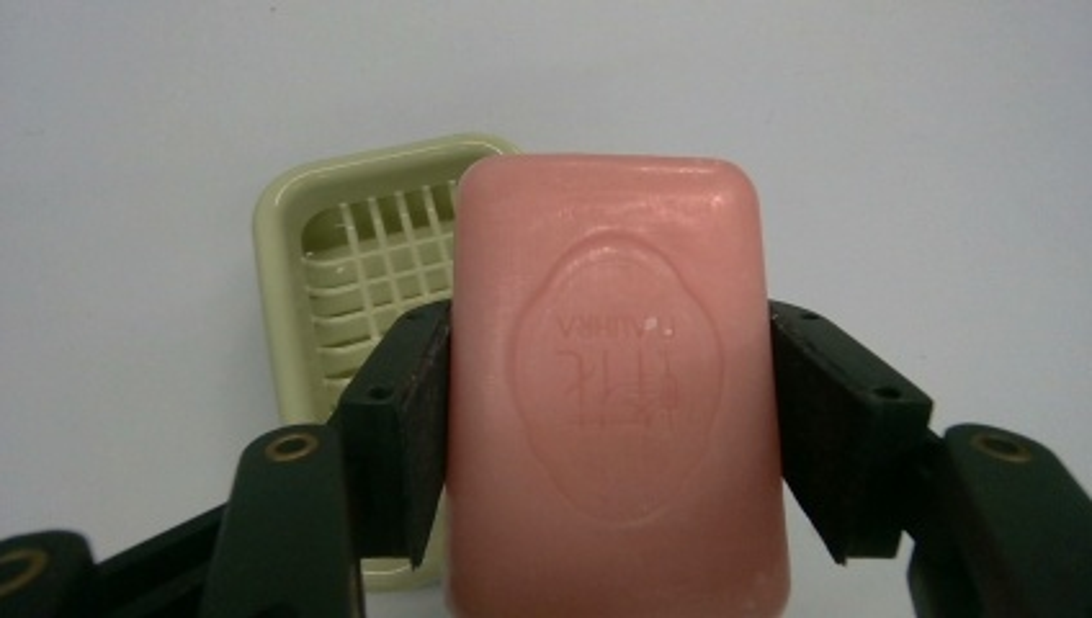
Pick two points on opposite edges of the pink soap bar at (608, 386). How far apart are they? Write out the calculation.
Physical size ≈ 4.7 cm
Edges: (451, 386), (771, 386)
Apparent size = 771 − 451 = 320 px
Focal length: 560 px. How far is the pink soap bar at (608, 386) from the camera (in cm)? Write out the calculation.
Depth = focal length × physical size / apparent size = 560 × 4.7 / 320 = 8.2 cm
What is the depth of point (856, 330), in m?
0.202
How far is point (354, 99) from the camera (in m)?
0.217
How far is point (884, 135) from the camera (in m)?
0.240
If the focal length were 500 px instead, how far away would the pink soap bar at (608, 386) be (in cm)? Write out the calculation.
Depth = focal length × physical size / apparent size = 500 × 4.7 / 320 = 7.3 cm
